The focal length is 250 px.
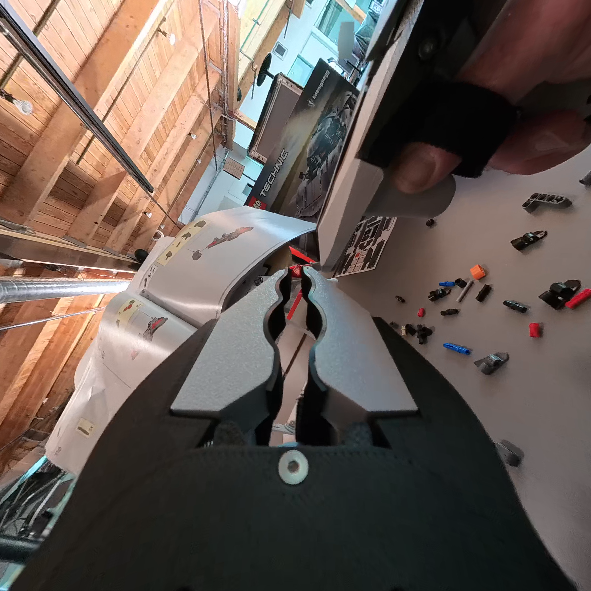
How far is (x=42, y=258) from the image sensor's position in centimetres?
211.8

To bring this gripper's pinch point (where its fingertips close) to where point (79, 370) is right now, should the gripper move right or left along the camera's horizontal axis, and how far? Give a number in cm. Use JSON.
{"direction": "left", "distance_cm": 36.8}

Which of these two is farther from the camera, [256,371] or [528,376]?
[528,376]

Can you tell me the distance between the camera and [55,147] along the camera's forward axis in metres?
2.749

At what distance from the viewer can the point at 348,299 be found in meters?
0.104

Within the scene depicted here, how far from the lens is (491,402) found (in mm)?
184

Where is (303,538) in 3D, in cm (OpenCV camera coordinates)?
(0.1, 4.0, 4.1)

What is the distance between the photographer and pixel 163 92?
4.085 m

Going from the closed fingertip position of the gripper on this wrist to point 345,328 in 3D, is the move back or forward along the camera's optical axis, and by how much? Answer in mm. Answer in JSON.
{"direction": "back", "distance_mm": 62}

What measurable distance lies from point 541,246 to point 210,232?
37.1cm

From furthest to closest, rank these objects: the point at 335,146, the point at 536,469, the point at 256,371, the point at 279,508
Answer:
the point at 335,146
the point at 536,469
the point at 256,371
the point at 279,508

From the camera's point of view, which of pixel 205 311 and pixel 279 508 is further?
pixel 205 311

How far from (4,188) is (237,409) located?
4.179m

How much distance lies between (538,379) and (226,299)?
0.871 feet

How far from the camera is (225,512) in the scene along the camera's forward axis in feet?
0.142

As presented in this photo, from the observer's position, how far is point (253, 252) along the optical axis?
305mm

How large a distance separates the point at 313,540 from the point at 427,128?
0.426ft

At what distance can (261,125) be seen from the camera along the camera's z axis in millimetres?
839

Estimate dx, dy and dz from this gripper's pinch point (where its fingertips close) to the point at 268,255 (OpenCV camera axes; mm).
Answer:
(-32, -32, 145)

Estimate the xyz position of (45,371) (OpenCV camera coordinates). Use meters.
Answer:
(-4.862, 1.477, 4.826)

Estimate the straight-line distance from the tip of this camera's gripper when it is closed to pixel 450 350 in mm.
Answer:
180

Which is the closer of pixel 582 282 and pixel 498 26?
pixel 498 26

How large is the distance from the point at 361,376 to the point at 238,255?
0.265 meters

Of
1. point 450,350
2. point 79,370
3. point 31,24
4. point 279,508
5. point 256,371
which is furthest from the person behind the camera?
point 31,24

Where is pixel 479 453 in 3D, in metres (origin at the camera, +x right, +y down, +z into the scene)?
(0.041, 0.035, 0.055)

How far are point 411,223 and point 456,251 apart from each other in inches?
5.08

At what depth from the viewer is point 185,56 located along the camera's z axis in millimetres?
4129
